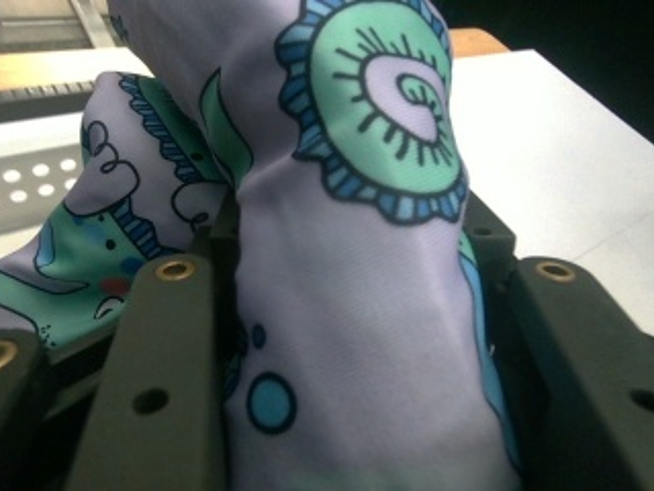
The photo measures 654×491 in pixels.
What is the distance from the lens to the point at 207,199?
0.388 ft

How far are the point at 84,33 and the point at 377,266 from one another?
1716 mm

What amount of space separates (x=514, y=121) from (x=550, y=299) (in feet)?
1.74

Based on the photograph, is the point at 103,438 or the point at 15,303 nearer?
the point at 103,438

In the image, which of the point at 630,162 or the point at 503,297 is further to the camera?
the point at 630,162

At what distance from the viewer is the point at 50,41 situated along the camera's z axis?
134.2cm

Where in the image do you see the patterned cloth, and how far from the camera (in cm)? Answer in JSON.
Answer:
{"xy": [358, 154], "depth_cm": 7.1}

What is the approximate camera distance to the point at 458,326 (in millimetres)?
68

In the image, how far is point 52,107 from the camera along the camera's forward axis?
227mm

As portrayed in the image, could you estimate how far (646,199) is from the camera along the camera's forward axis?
0.53 meters

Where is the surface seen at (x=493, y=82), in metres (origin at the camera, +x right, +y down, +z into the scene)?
(0.219, -0.215, 0.592)

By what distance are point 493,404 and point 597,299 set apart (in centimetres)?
2.5

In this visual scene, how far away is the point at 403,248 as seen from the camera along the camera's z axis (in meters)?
0.07

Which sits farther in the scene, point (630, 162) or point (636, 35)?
point (636, 35)

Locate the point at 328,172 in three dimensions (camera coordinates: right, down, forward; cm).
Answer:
(0.0, -1.2, 7.1)

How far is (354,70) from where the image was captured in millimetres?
74

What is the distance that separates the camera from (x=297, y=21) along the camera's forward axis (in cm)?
7.7

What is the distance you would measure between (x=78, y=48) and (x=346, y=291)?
1.65m
